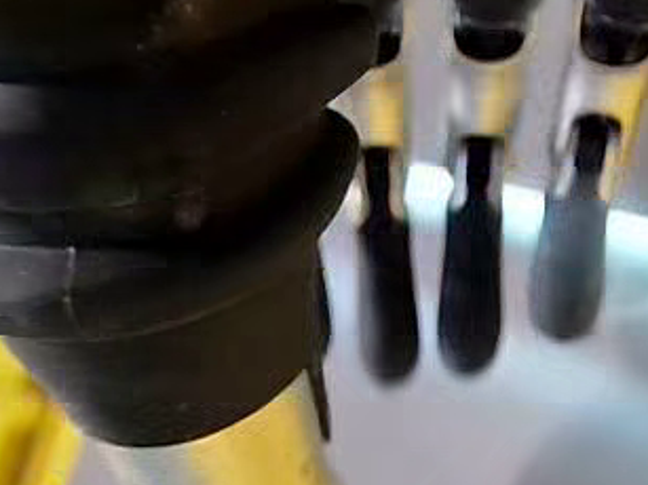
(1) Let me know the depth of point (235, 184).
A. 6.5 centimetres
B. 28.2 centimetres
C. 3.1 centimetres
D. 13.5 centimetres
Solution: A. 6.5 centimetres
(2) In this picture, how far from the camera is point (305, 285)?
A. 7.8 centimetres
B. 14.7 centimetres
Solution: A. 7.8 centimetres
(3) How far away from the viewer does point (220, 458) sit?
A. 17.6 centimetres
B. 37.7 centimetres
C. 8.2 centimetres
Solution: C. 8.2 centimetres
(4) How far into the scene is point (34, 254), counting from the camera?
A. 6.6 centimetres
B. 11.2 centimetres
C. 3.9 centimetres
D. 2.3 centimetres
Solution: A. 6.6 centimetres
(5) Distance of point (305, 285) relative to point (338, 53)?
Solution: 2.7 centimetres.
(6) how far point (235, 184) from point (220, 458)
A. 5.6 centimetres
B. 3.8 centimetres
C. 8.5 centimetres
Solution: B. 3.8 centimetres
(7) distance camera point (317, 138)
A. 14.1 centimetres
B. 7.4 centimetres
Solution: B. 7.4 centimetres
